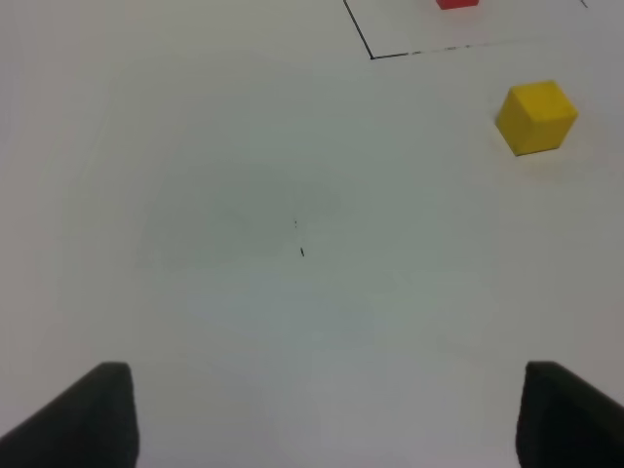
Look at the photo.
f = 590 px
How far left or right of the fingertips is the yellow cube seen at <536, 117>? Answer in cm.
Right by 16.2 cm.

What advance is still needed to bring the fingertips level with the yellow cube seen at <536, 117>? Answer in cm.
About 34.0 cm.

